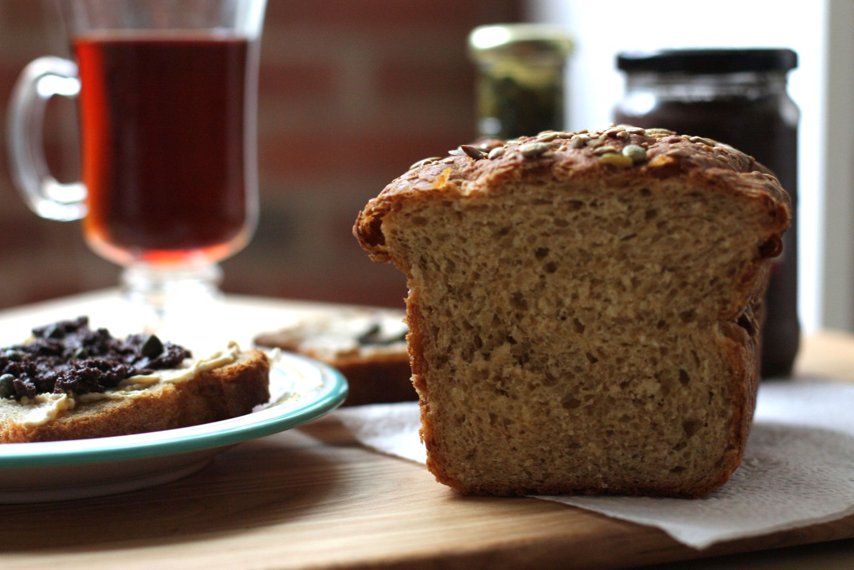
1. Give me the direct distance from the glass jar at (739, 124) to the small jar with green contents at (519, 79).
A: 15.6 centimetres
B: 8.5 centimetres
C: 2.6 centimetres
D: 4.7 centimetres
A
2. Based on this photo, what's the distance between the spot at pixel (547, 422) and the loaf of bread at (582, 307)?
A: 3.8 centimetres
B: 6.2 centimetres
A
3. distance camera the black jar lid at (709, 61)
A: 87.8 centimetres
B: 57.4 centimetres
B
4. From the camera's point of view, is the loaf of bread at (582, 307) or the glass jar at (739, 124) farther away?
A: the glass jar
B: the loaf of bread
A
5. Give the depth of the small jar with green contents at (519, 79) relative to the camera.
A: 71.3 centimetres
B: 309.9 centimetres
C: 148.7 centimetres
A
